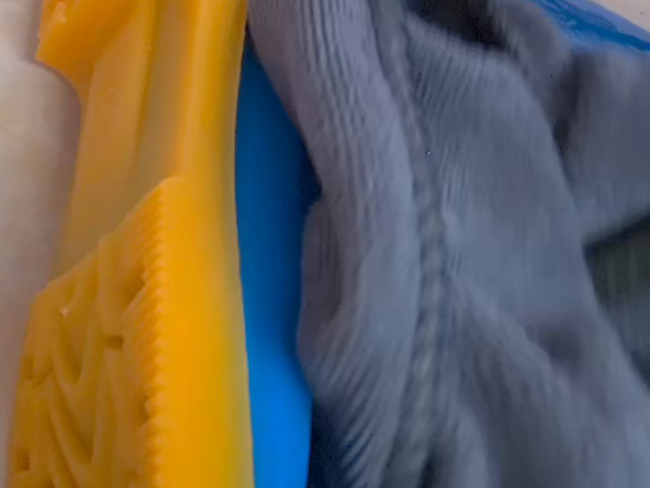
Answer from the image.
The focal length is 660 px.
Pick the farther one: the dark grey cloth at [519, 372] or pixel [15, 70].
Pixel [15, 70].

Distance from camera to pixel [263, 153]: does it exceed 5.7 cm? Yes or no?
Yes.

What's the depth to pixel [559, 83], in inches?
Approximately 5.4 in.

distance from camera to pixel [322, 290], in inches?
Approximately 3.9 in.

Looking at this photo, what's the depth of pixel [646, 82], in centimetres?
Approximately 13.7 cm.

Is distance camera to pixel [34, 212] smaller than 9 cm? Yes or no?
No.

